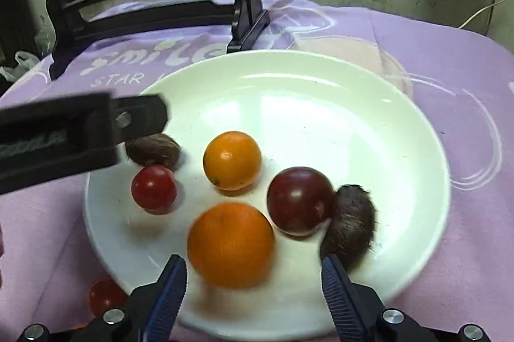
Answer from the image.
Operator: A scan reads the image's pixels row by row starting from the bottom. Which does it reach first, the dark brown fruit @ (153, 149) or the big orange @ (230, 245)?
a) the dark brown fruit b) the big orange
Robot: b)
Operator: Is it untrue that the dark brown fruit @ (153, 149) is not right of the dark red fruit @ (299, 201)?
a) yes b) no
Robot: b)
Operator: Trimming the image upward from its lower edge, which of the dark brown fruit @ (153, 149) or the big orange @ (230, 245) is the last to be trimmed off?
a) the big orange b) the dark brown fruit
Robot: b)
